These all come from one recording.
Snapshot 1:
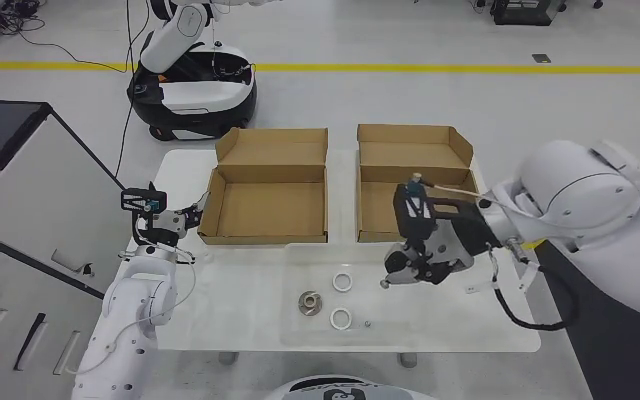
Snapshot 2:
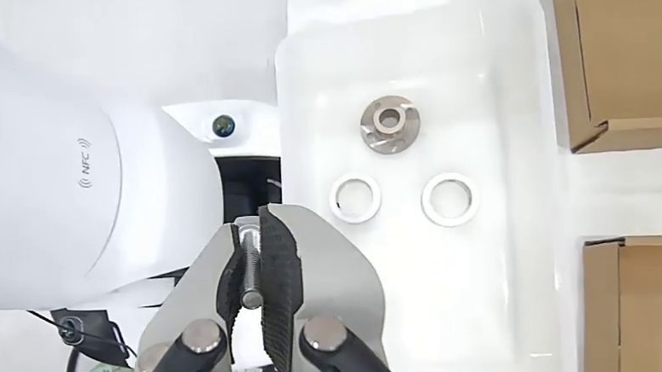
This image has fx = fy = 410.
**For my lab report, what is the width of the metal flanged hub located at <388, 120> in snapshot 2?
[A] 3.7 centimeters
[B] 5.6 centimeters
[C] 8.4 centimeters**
[B]

